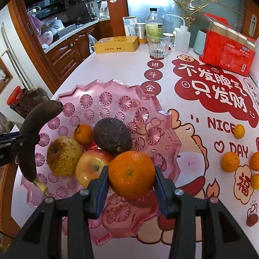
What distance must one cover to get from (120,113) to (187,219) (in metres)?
0.206

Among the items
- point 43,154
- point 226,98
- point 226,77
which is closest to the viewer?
point 43,154

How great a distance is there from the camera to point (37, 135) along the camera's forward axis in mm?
147

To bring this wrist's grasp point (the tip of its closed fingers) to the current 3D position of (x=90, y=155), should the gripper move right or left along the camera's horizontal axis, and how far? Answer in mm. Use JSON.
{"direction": "left", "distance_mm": 58}

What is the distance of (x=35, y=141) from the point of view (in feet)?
0.461

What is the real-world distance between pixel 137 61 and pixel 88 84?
0.239m

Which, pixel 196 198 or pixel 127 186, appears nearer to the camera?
pixel 196 198

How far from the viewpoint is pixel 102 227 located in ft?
0.370

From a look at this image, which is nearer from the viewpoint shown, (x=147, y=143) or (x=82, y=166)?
(x=82, y=166)

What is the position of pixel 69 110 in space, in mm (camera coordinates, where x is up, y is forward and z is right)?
(42, 236, -128)

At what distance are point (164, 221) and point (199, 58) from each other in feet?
1.849

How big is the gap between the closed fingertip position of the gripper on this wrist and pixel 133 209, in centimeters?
5.5

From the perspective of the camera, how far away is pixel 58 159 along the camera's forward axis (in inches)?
6.27

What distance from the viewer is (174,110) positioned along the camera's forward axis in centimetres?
26.1

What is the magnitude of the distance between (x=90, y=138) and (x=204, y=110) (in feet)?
0.865

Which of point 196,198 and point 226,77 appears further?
point 226,77

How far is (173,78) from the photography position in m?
0.322

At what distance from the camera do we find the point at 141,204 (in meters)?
0.131

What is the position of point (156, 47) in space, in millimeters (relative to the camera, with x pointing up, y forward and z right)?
(304, 369, 97)

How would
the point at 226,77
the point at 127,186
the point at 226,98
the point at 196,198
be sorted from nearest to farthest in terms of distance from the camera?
1. the point at 196,198
2. the point at 127,186
3. the point at 226,98
4. the point at 226,77

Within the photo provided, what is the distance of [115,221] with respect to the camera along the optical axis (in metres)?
0.120

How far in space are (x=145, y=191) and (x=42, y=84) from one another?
134.9cm

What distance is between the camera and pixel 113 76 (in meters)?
0.348

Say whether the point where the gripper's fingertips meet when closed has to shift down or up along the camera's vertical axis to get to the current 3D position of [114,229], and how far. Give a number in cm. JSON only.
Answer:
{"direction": "down", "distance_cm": 7.2}

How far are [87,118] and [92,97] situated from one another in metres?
0.046

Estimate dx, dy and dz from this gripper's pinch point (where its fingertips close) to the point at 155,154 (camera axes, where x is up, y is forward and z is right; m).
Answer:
(0.009, 0.042, 0.035)

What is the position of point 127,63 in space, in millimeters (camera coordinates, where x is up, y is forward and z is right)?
(234, 384, -8)
